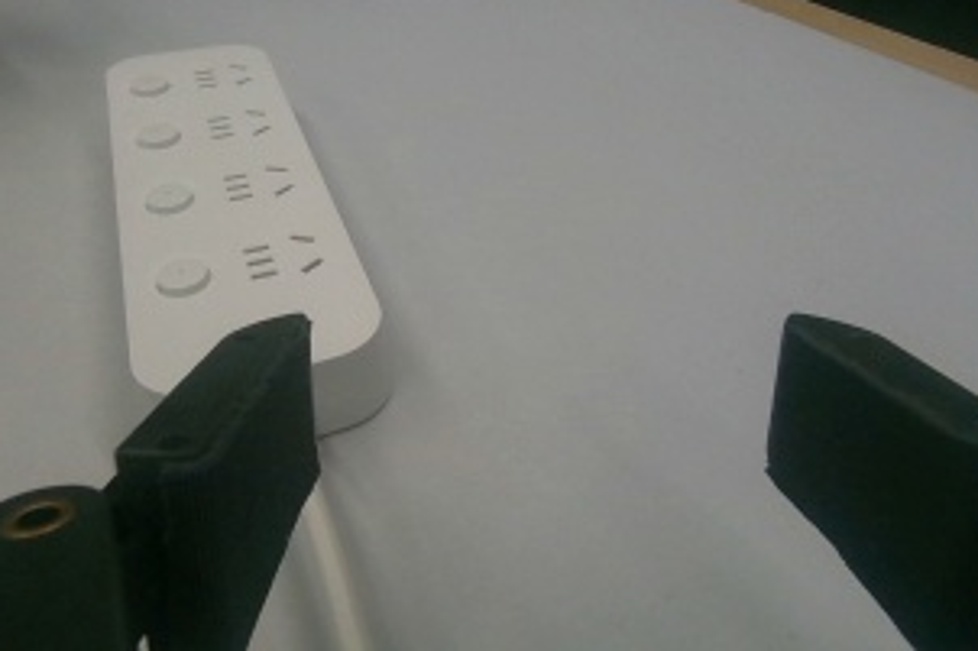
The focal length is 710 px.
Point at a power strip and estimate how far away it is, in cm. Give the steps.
Pixel: (234, 241)
Opposite edges: (121, 257), (343, 231)
Size in the image = √((343 - 121)² + (257 - 231)²) = 224 px
Actual size ≈ 6.8 cm
Depth = focal length × actual size / size in the image = 710 × 6.8 / 224 = 21.6 cm
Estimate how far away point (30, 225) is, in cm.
27.3
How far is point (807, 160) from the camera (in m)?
0.333
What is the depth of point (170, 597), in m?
0.067
